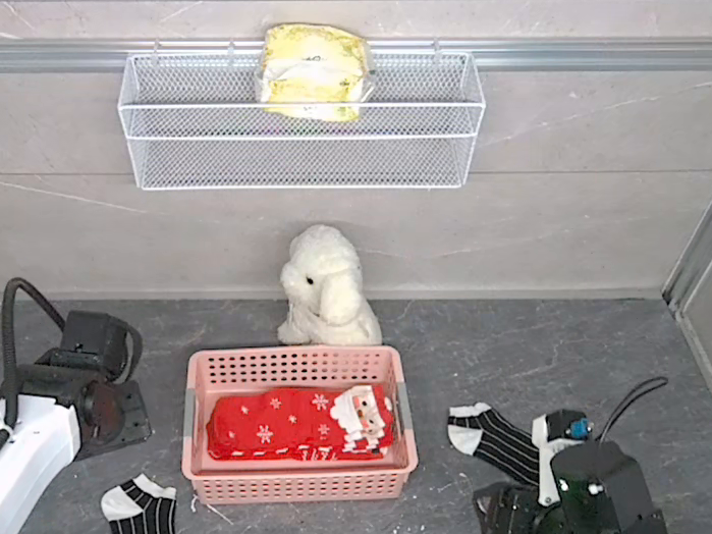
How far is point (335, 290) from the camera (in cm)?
97.8
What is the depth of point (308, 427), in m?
1.009
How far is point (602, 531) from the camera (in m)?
0.605
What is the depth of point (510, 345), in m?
1.170
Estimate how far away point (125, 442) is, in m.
0.811
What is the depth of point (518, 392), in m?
1.109
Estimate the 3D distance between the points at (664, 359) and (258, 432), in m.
0.652
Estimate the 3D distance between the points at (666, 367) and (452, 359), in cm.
32.9
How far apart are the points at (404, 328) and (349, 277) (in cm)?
24.5
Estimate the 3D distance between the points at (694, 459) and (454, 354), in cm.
36.2
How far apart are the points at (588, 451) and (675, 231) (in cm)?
70.9
